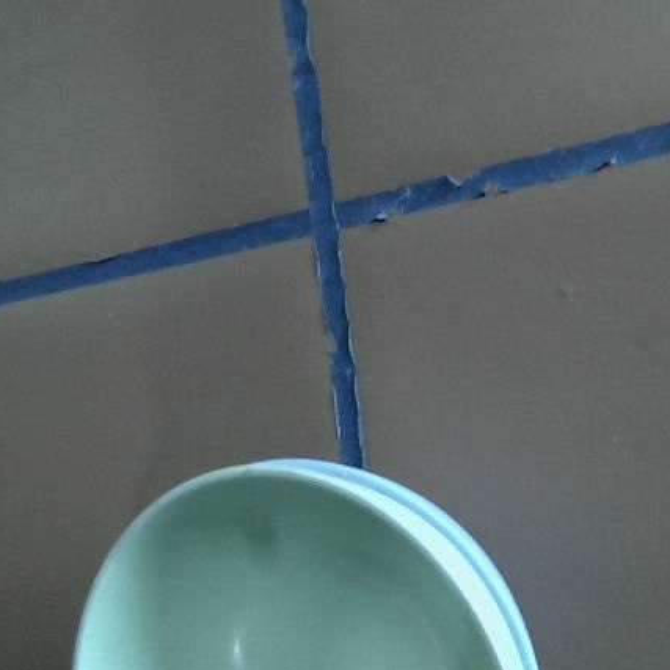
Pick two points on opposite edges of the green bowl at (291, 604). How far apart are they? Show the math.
Physical span ≈ 13.3 cm
Edges: (87, 607), (513, 607)
Span in pixels = 513 - 87 = 426 px
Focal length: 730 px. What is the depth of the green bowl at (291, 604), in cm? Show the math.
Depth = focal length · physical span / span in pixels = 730 · 13.3 / 426 = 22.8 cm
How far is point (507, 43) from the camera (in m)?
0.24
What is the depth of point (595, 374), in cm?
23.4
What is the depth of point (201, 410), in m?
0.28
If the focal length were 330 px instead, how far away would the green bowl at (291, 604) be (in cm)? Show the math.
Depth = focal length · physical span / span in pixels = 330 · 13.3 / 426 = 10.3 cm
